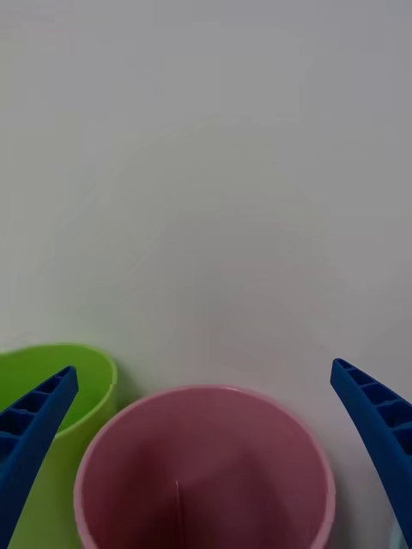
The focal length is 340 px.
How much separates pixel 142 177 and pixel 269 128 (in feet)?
0.37

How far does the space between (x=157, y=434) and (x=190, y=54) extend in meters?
0.30

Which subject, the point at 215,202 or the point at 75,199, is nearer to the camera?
the point at 215,202

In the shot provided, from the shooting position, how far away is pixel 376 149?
20.0cm

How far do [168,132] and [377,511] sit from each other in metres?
0.34

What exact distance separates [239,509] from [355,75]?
34.4 centimetres

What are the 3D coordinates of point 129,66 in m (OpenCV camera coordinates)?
(-0.057, -0.164, 0.260)

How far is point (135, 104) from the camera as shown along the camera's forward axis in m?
0.27

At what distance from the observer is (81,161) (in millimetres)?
309

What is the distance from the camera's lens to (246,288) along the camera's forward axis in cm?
26.6

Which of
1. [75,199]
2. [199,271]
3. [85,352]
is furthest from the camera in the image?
[85,352]

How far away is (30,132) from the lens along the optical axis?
0.33 m

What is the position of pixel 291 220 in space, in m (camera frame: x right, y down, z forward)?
(0.062, -0.040, 0.235)

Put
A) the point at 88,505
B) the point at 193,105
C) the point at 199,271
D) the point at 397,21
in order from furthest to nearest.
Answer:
the point at 199,271 → the point at 193,105 → the point at 88,505 → the point at 397,21

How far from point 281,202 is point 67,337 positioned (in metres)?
0.29

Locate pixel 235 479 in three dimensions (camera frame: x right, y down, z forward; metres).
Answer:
(0.029, 0.180, 0.297)

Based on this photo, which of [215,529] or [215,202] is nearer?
[215,202]

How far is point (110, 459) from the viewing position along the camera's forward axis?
25.5 cm

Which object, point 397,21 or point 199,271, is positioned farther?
point 199,271

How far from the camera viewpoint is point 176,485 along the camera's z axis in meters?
0.30

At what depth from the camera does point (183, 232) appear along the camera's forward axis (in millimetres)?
279

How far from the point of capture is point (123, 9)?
0.25 meters

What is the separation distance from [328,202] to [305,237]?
27mm
